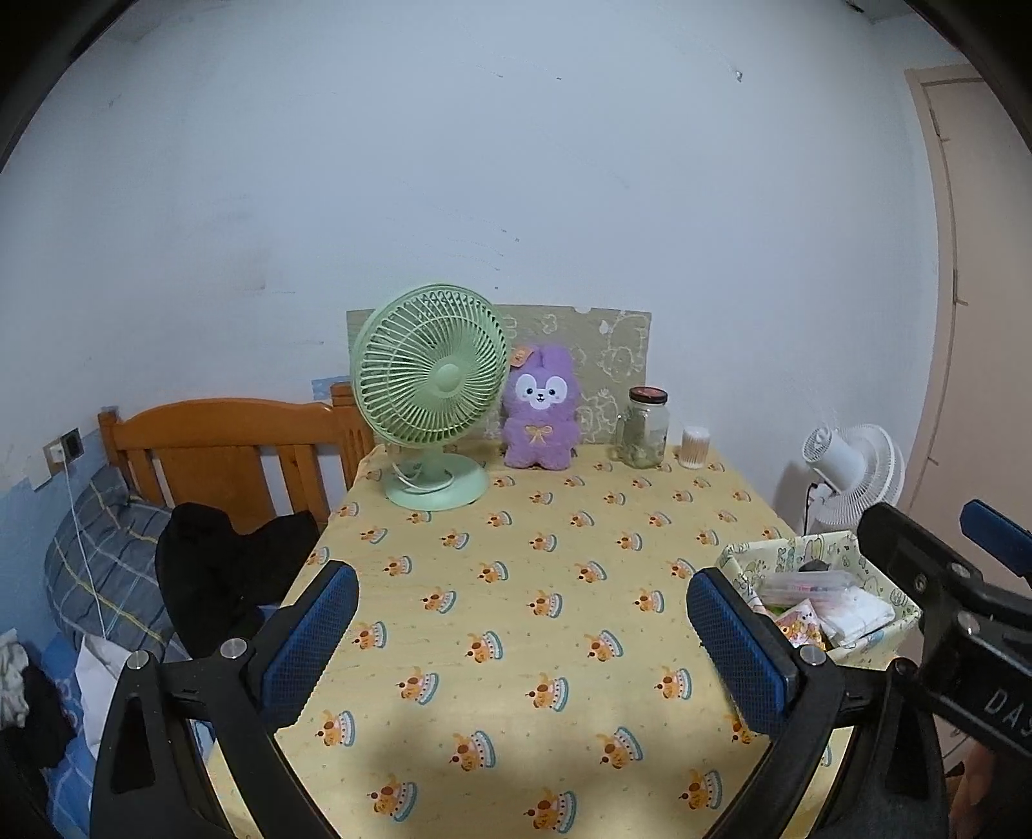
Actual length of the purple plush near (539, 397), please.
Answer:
21.9cm
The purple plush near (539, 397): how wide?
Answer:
12.5cm
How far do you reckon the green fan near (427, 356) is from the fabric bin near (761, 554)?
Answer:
42.9cm
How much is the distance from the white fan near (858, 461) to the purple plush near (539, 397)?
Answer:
74.3cm
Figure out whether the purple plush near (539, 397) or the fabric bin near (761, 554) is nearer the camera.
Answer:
the fabric bin
